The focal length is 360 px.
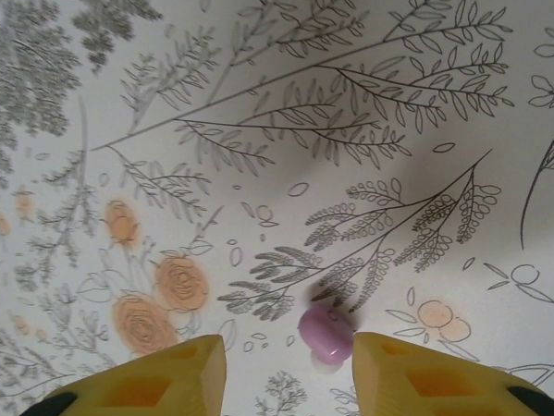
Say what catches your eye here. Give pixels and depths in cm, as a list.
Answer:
- table (375, 102): 10.6 cm
- small pink earbud (326, 335): 12.2 cm

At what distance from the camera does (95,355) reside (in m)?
0.205

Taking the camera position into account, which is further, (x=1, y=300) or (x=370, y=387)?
(x=1, y=300)

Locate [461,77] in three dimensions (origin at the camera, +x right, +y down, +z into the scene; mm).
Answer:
(50, -35, 96)

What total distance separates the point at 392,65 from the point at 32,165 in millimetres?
172

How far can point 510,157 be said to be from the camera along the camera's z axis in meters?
0.096

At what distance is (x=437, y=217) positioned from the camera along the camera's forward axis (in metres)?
0.108

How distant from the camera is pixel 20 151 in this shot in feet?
0.586

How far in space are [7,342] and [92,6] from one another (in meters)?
0.225

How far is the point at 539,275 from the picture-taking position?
101 millimetres

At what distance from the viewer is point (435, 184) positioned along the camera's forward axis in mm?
106

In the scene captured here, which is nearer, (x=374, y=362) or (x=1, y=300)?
(x=374, y=362)

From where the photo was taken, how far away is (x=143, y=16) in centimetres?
12.9

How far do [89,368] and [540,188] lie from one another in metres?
0.238

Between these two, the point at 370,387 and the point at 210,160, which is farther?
the point at 210,160

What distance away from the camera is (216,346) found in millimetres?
84

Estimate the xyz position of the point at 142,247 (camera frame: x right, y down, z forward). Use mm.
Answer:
(-60, 18, 163)

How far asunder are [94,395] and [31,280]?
0.182 metres
